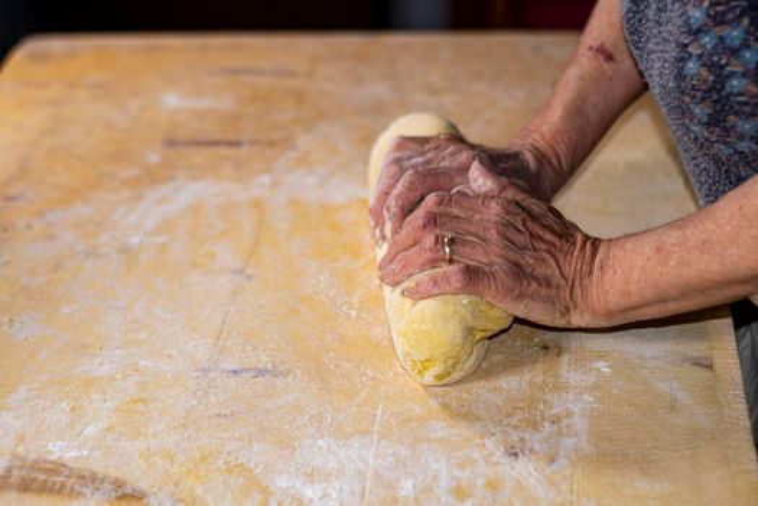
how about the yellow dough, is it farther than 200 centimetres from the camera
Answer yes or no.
no
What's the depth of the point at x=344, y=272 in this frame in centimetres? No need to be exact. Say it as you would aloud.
one hundred thirty-three centimetres
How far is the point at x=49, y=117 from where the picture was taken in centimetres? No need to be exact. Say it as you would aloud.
one hundred sixty centimetres
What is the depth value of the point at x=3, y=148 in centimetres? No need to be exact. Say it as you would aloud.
one hundred fifty-four centimetres
